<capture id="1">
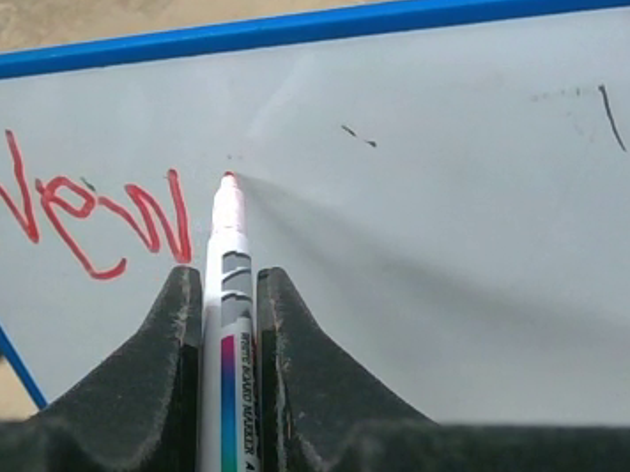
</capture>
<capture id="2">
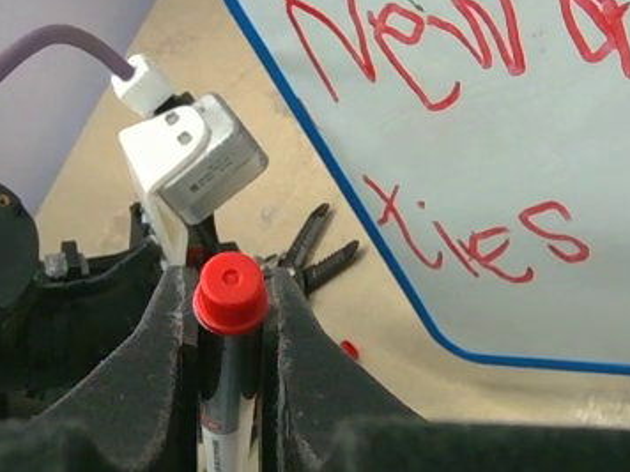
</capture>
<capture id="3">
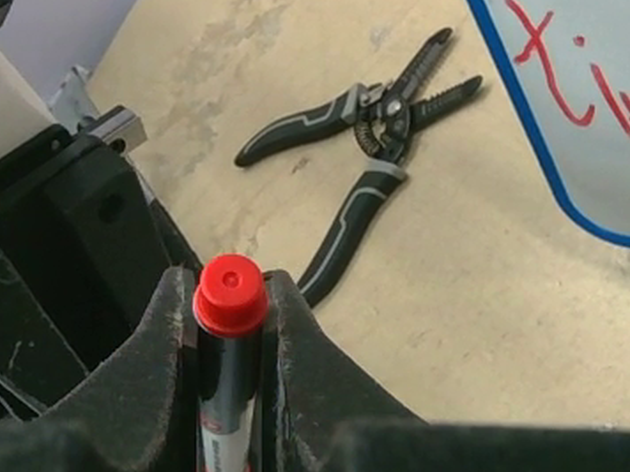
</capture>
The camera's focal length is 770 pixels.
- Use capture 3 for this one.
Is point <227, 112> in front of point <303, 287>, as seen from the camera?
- no
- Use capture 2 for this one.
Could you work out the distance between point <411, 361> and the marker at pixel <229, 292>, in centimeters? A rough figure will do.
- about 30 cm
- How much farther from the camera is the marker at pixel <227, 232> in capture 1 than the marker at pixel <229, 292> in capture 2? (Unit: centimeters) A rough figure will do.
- 6 cm
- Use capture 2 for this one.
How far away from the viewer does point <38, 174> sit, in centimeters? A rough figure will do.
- about 76 cm
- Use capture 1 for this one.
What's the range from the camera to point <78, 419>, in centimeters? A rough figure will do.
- about 8 cm
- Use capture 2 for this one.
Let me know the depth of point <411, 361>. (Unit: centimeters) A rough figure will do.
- about 40 cm
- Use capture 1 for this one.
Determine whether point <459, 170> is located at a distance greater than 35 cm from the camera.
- no
